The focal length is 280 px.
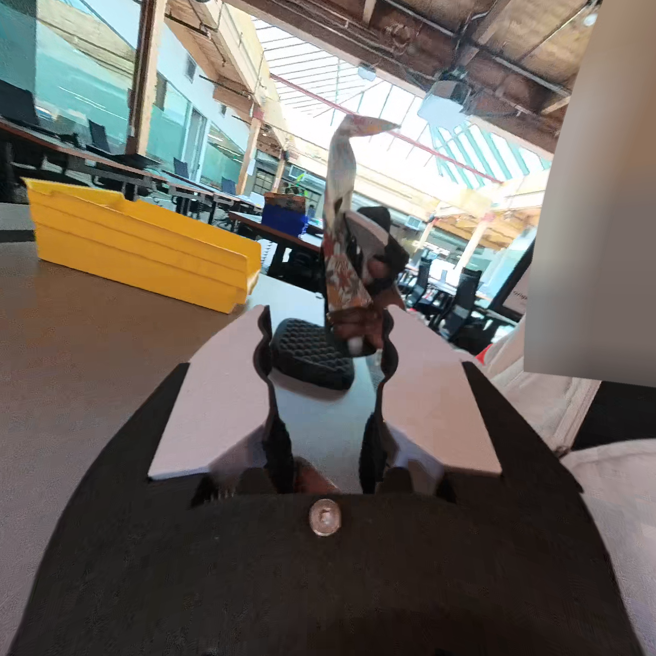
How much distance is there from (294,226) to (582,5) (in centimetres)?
325.3

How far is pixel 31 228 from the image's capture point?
47.5 centimetres

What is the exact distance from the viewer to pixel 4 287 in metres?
0.299

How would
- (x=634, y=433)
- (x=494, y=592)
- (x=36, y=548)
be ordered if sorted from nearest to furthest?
(x=494, y=592) < (x=36, y=548) < (x=634, y=433)

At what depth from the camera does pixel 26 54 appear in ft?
11.599

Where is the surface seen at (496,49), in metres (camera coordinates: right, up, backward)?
(1.924, 3.179, -3.140)

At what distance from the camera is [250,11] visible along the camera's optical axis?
134.63 inches

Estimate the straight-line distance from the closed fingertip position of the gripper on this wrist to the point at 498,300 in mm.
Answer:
680

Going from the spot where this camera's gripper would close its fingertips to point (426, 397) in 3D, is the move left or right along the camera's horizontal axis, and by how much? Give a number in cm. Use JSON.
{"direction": "right", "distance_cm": 2.8}

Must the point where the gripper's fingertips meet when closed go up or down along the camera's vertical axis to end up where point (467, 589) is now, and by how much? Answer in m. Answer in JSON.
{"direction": "down", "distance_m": 0.049}

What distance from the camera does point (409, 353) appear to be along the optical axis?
0.308 ft

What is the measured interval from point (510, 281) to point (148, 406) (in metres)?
0.777

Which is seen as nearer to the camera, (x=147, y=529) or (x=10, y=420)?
(x=147, y=529)

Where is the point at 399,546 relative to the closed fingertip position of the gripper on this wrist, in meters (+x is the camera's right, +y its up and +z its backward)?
(0.013, -0.046, 0.098)

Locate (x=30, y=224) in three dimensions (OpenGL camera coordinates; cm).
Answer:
(-53.4, 18.6, -49.4)

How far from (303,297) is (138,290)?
39.1cm

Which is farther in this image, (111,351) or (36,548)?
(111,351)

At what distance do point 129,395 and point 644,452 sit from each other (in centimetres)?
34.4

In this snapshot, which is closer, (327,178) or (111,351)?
(327,178)

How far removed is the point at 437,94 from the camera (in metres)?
3.021

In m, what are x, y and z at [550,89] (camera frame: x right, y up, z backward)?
(2.491, 2.671, -3.076)

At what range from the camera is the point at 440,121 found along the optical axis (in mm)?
3451

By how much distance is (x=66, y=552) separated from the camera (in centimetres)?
4.8

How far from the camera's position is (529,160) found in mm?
4882

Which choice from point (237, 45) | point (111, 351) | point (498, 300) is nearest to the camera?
point (111, 351)

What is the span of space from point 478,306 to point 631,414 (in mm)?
2819

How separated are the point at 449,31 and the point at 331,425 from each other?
4.493 meters
